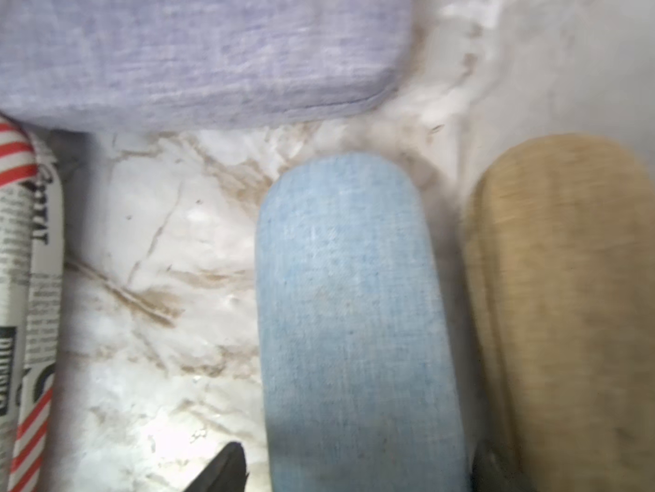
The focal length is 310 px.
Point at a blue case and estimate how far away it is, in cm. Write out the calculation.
Location: (348, 291)
Opposite edges: (262, 374), (450, 354)
Size in the image = sqrt((450 - 262)**2 + (374 - 354)**2) = 189 px
True size ~ 5.4 cm
Depth = focal length * true size / size in the image = 310 * 5.4 / 189 = 8.9 cm
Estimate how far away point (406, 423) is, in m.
0.083
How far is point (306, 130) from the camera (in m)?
0.130
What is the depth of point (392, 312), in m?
0.088
